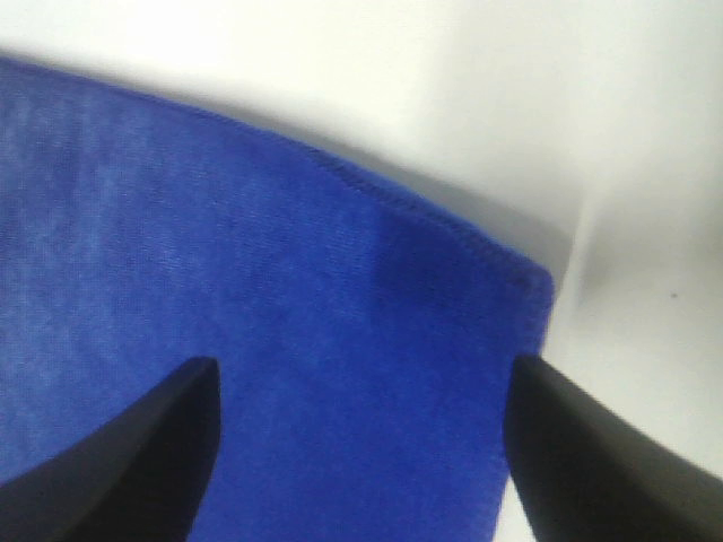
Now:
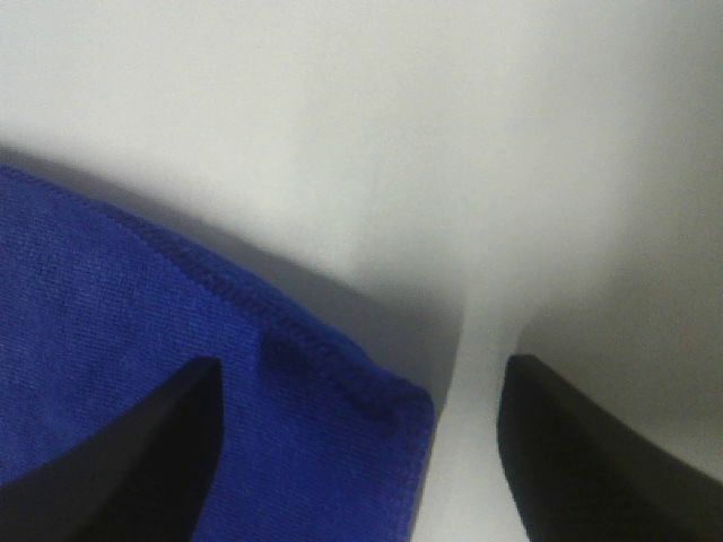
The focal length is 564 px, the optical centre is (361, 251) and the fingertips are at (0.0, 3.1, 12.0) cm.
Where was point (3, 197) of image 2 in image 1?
[179, 134]
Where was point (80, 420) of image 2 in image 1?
[246, 316]
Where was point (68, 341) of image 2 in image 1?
[237, 251]
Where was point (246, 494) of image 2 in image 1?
[383, 371]
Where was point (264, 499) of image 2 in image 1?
[400, 375]
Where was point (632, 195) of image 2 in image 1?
out of view
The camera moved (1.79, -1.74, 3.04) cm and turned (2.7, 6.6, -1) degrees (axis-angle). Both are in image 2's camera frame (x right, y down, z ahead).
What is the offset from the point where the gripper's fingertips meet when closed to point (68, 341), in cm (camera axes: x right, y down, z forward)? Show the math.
In image 1: (237, 251)
Lens distortion: small
With the camera's turn undone = (237, 251) rotated by (-2.7, -6.6, 1) degrees = (166, 275)
Shift in x = 166 - 68 = 98 px
Pixels from centre = 166 - 361 = -195 px
Depth = (focal length * move right - pixels from centre * move ahead) / shift = (564 * 1.79 - (-195) * 3.04) / 98 = (1009.56 - (-592.8)) / 98 = 1602.36 / 98 = 16.4 cm
Right of the camera = (x - centre x) * depth / focal length = (68 - 361) * 16.4 / 564 = -8.5 cm
Down from the camera = (y - centre y) * depth / focal length = (341 - 251) * 16.4 / 564 = 2.6 cm
Offset = (right, down, depth) - fingertips = (-8.5, 2.6, 16.4) - (0.0, 3.1, 12.0) = (-8.5, -0.5, 4.4) cm
If I closed now, would that point be between the fingertips? no
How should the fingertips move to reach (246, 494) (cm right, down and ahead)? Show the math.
In image 1: (383, 371)
Lens distortion: small
With the camera's turn undone = (383, 371) rotated by (-2.7, -6.6, 1) degrees = (315, 399)
Shift in y = 399 - 494 = -95 px
Pixels from centre = 399 - 251 = 148 px
Depth = (focal length * move down - pixels from centre * move ahead) / shift = (564 * (-1.74) - 148 * 3.04) / (-95) = (-981.36 - 449.92) / (-95) = -1431.28 / (-95) = 15.1 cm
Right of the camera = (x - centre x) * depth / focal length = (246 - 361) * 15.1 / 564 = -3.1 cm
Down from the camera = (y - centre y) * depth / focal length = (494 - 251) * 15.1 / 564 = 6.5 cm
Offset = (right, down, depth) - fingertips = (-3.1, 6.5, 15.1) - (0.0, 3.1, 12.0) = (-3.1, 3.4, 3.1) cm
If I closed now, would that point be between the fingertips? no
